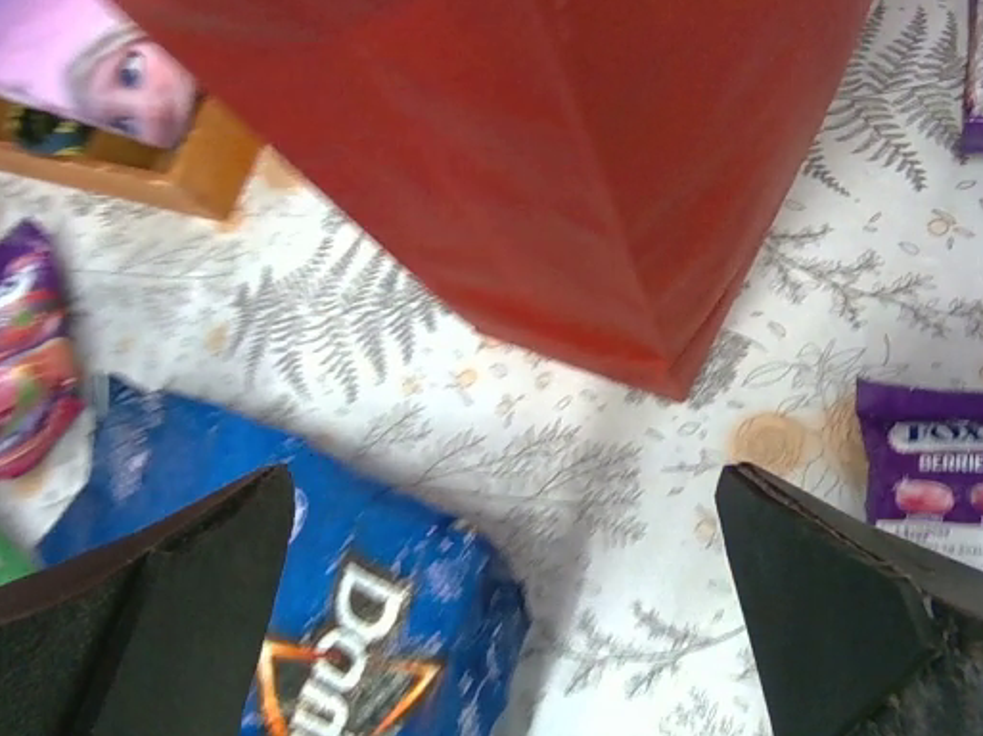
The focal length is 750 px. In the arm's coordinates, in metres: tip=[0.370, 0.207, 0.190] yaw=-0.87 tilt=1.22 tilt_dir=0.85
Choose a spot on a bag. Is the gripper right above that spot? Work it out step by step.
Bag: at (397, 629)
Spot straight below the gripper: (681, 561)
Offset right in the picture ~ -0.112 m
Offset up in the picture ~ -0.027 m
Picture right, in the arm's axes = (cos(yaw), sin(yaw)) = (cos(-0.87), sin(-0.87)) = (0.645, -0.764)
Picture up, in the arm's axes = (-sin(yaw), cos(yaw)) = (0.764, 0.645)
Move = offset right * picture right + offset up * picture up = -0.112 * (0.645, -0.764) + (-0.027) * (0.764, 0.645) = (-0.093, 0.068) m
Goal = tip + move = (0.370, 0.207) + (-0.093, 0.068) = (0.277, 0.275) m
Distance to move = sqrt((-0.093)**2 + 0.068**2) = 0.115 m
Lined up (within 0.02 m)? 0.115 >= 0.02, so no
